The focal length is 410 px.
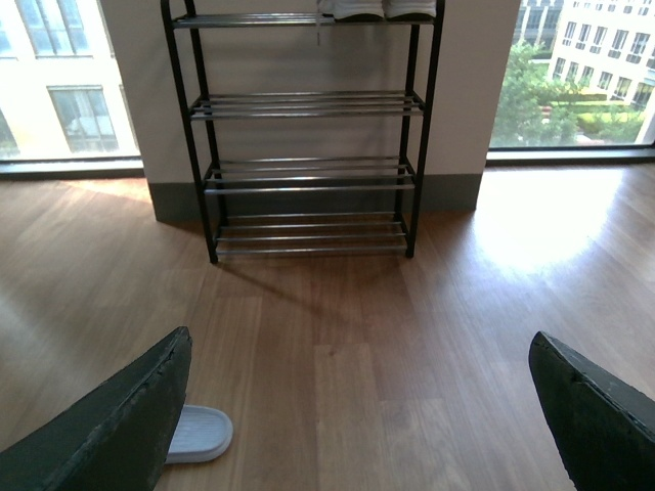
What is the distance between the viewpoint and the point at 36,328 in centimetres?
80.2

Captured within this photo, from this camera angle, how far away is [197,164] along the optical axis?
0.913 m

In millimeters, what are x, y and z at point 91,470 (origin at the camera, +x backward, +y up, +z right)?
(-62, -34, -36)

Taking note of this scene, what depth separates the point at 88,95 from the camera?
1.359m

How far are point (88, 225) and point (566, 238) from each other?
1332mm

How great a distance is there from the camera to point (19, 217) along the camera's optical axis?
46.74 inches

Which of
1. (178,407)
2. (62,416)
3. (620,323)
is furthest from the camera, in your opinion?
(620,323)

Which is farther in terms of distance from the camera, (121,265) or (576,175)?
(576,175)

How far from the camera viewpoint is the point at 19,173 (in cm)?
138.6

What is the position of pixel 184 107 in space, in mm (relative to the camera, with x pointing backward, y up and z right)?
(-844, 297, -298)

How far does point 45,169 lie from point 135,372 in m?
1.649

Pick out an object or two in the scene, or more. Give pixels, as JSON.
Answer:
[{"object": "shoe rack", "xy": [307, 132]}]

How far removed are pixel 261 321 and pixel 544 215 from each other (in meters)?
0.913

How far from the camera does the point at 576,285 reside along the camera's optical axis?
0.925 m

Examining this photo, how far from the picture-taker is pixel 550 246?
1072 millimetres

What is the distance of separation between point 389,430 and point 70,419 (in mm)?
631

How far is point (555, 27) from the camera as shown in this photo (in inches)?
51.98

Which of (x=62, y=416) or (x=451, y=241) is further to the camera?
(x=451, y=241)
